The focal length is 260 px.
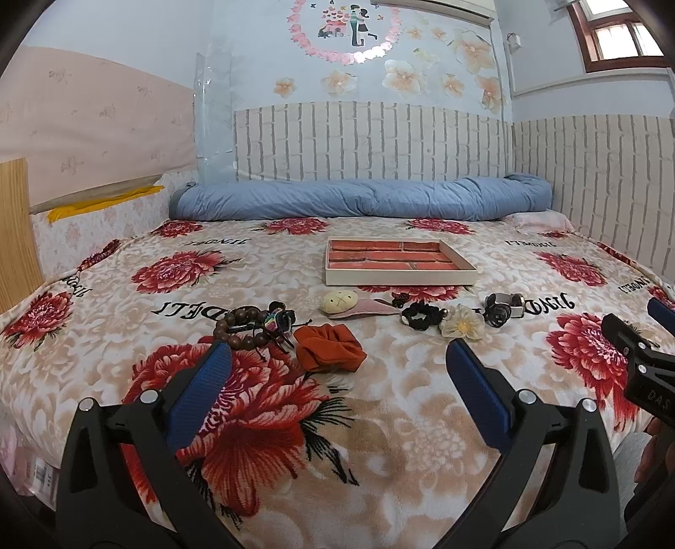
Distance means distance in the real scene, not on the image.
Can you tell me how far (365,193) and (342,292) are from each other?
0.81 m

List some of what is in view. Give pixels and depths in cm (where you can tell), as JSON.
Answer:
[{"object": "bed", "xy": [380, 422], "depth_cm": 21.9}, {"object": "orange scrunchie", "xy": [329, 349], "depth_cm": 26.6}, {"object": "rolled quilt", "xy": [359, 199], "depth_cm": 110.8}, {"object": "divided tray", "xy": [399, 264]}]

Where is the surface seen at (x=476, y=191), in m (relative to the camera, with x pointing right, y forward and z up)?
(0.674, 1.097, 0.376)

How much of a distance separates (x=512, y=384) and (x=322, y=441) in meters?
0.23

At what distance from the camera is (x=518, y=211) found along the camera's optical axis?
3.401 ft

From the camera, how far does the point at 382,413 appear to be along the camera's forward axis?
0.23m

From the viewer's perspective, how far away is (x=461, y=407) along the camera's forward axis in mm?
221

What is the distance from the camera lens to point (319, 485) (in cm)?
15.8

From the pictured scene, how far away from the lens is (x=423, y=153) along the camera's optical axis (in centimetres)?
141.5

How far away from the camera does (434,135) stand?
4.492 feet

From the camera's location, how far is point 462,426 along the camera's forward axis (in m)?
0.20

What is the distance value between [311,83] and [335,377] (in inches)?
61.75

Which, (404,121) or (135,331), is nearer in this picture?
(135,331)

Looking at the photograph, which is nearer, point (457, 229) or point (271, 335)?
point (271, 335)

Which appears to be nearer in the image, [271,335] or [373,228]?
[271,335]

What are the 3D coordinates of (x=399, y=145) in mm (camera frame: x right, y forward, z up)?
(369, 1401, 736)

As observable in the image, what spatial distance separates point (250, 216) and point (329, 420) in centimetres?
104.0

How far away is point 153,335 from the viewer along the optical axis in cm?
33.2
